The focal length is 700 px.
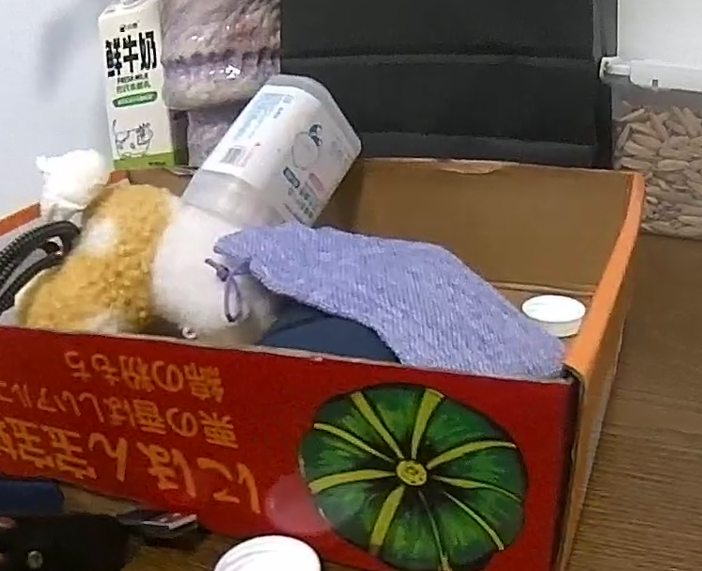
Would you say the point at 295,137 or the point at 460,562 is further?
the point at 295,137

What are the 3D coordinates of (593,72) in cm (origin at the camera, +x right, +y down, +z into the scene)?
(15.7, -15.1, 44.4)

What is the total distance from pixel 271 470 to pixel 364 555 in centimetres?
3.5

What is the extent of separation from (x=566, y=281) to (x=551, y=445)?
23.0 centimetres

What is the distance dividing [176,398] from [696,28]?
0.51 meters

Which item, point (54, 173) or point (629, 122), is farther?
point (629, 122)

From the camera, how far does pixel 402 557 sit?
176mm

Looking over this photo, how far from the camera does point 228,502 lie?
0.645ft

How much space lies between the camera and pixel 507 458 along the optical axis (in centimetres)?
15.0

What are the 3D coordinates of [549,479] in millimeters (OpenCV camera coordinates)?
(44, 43, 148)

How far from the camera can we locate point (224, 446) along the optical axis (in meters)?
0.19

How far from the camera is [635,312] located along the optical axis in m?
0.34

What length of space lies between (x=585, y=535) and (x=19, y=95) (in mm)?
960

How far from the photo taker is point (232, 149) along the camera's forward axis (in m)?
0.33

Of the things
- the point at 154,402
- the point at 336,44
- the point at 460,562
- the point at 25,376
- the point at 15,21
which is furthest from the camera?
the point at 15,21

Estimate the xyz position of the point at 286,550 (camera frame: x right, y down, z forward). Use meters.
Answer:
(-0.020, 0.073, 0.186)

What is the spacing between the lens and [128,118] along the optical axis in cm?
67.6

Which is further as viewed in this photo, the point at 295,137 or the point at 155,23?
the point at 155,23

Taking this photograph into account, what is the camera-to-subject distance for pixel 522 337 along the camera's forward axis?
27.1cm

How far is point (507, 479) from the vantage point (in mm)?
152

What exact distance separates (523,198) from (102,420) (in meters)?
0.24

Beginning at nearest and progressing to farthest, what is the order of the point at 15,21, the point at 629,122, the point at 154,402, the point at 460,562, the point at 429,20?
the point at 460,562 → the point at 154,402 → the point at 629,122 → the point at 429,20 → the point at 15,21

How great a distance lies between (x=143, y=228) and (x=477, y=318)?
0.522 feet
